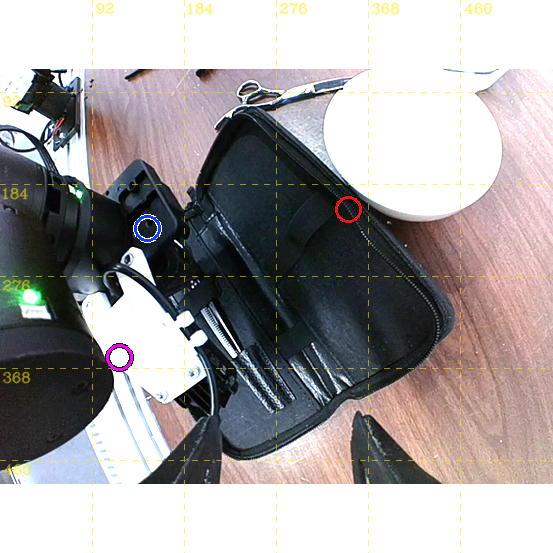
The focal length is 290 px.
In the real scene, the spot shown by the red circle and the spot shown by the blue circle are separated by 11 centimetres, point to point.
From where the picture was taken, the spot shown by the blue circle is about 15 centimetres away.
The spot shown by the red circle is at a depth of 17 centimetres.
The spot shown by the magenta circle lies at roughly 13 centimetres from the camera.
